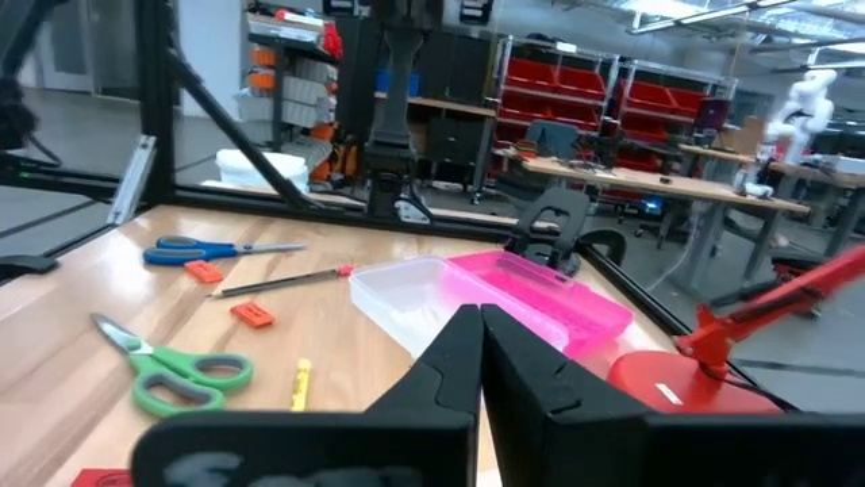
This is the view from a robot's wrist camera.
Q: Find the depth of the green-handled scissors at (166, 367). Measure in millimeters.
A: 337
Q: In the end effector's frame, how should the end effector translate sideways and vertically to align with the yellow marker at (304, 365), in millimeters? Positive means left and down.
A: [119, 165]
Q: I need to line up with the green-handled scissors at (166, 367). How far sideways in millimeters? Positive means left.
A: 219
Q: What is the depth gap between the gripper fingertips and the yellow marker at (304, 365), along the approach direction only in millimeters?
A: 208
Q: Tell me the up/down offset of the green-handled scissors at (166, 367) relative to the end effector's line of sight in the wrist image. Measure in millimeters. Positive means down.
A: 151
